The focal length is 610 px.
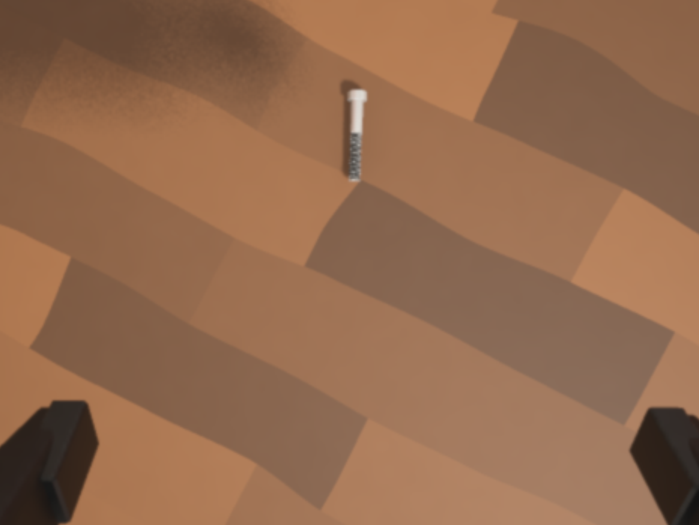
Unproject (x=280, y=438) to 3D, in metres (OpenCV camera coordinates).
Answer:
(-0.030, 0.075, 0.261)

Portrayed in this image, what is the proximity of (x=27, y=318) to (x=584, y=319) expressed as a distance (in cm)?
23.7

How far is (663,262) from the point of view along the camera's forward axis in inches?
10.16

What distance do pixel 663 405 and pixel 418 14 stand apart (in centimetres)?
18.9

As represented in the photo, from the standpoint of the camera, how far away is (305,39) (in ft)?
0.841

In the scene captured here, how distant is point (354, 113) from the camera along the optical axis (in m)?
0.251

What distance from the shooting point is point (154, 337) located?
260 mm

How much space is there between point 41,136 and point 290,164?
0.361ft

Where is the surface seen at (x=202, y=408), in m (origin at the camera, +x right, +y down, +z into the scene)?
(-0.064, 0.063, 0.261)

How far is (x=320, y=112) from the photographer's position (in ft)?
0.843

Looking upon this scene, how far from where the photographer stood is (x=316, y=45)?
0.256 meters

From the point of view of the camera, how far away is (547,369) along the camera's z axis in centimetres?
25.9

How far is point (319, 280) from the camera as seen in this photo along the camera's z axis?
0.849 feet

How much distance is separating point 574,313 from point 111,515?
0.216 meters
